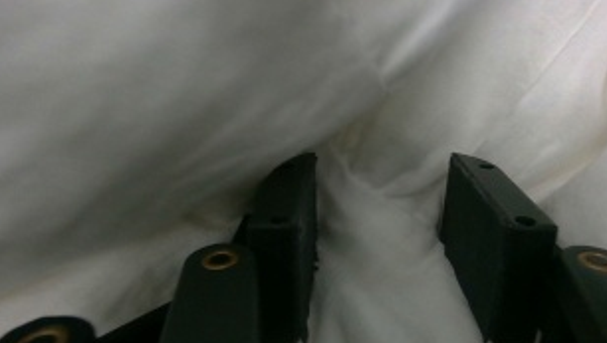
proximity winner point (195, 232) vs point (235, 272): Point (235, 272)
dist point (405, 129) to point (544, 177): 0.045 m
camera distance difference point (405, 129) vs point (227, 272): 0.062 m
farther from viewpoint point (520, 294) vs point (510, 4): Point (510, 4)
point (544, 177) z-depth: 0.125 m
